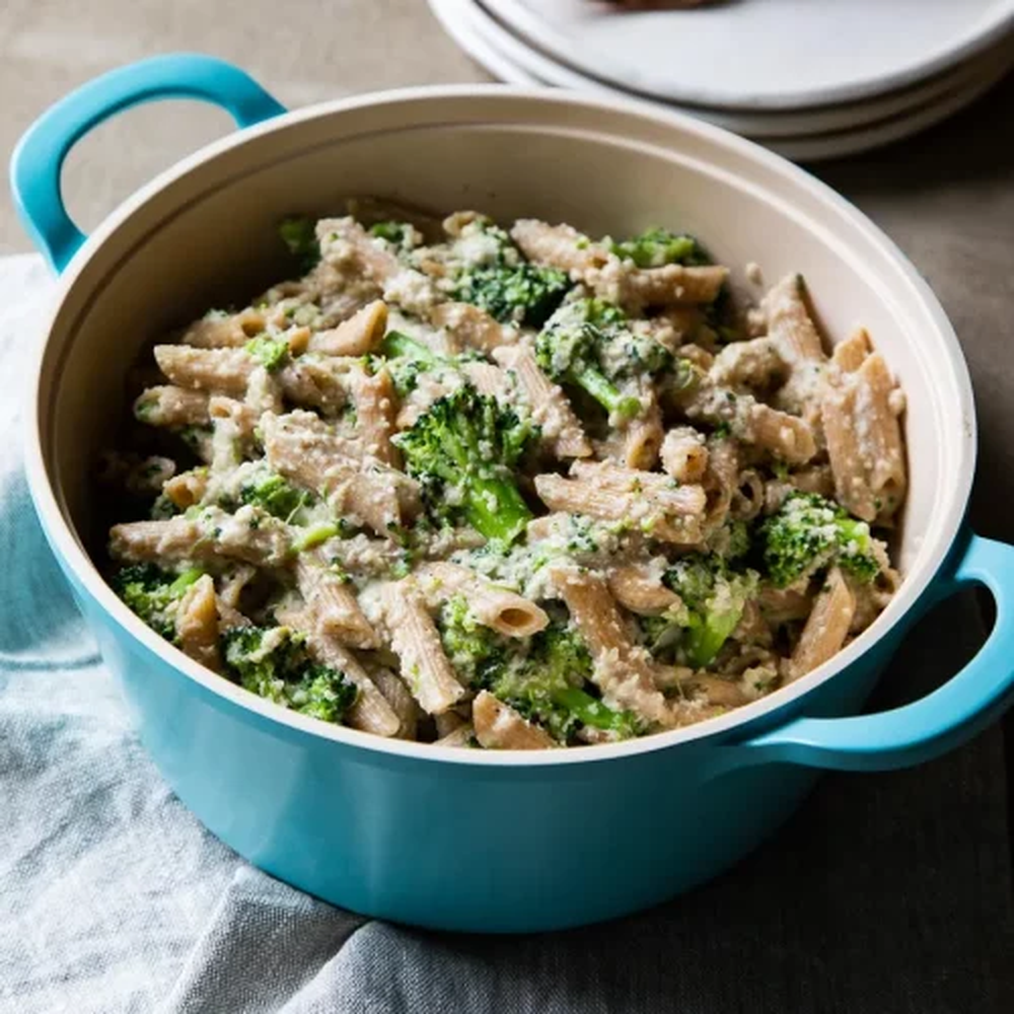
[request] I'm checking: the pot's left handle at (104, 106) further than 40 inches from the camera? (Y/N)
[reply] N
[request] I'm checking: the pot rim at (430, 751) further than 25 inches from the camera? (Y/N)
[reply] N
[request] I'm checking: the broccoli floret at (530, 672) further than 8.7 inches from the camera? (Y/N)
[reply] Y
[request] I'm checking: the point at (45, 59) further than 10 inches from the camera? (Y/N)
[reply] Y
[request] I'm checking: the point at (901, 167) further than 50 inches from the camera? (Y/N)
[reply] N
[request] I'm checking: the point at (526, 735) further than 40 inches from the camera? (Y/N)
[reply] N
